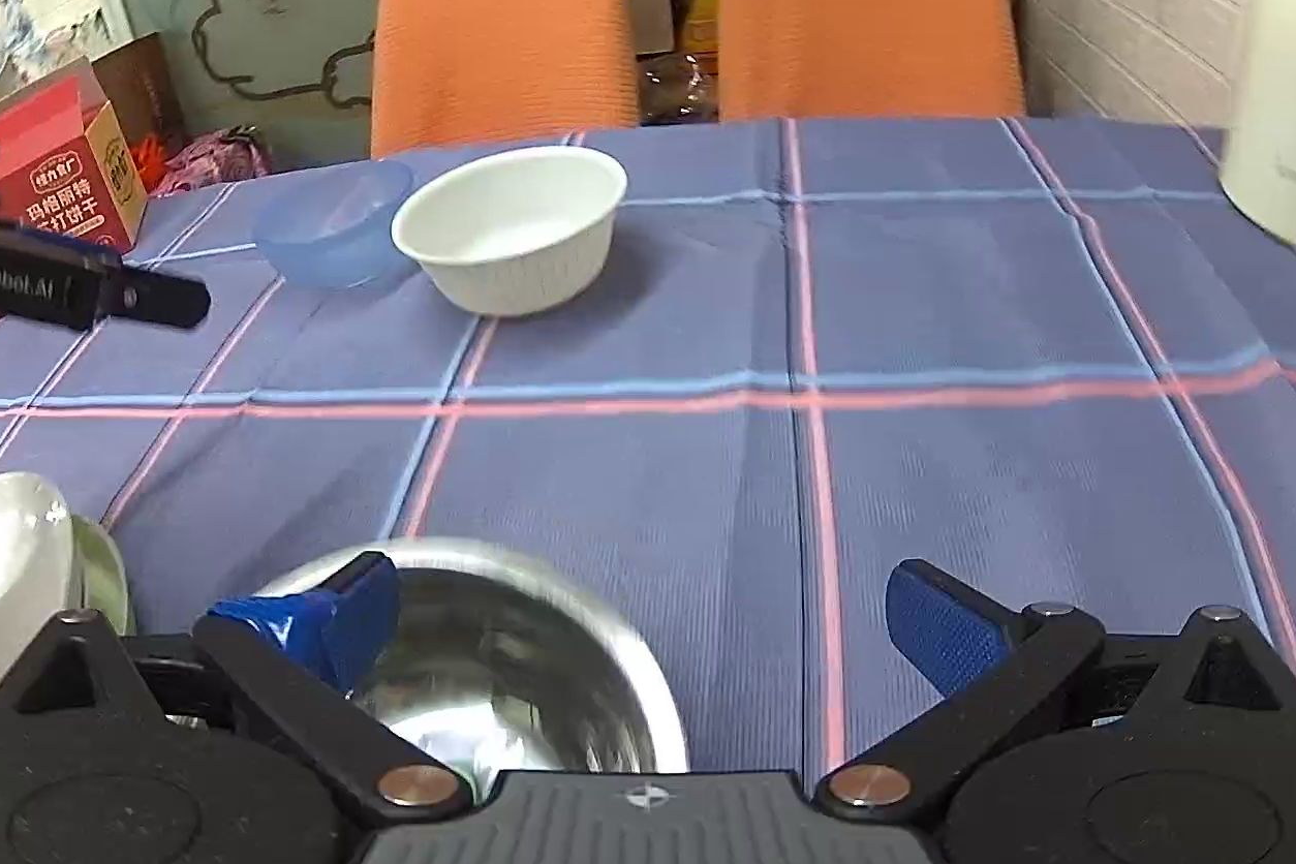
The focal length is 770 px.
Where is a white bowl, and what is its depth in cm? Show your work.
Location: (528, 260)
Edge pixels: (416, 261), (618, 204)
Size in pixels = √((618 - 416)² + (261 - 204)²) = 210 px
Physical size ≈ 9.2 cm
Depth = focal length × physical size / size in pixels = 770 × 9.2 / 210 = 33.7 cm
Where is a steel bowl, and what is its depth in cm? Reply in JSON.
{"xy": [505, 667], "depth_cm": 18.5}
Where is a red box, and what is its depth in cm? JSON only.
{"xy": [45, 158], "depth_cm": 43.9}
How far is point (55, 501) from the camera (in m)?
0.215
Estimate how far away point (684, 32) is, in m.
1.161
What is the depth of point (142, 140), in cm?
133.3
